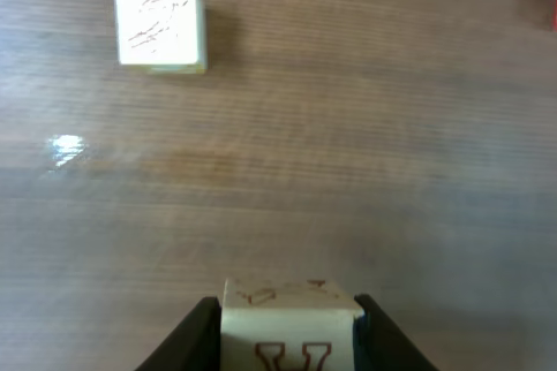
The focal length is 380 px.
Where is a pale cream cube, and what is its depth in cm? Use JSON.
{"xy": [162, 19], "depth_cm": 14.3}
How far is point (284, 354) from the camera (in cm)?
8.0
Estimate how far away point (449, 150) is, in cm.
19.4
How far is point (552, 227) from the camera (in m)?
0.21
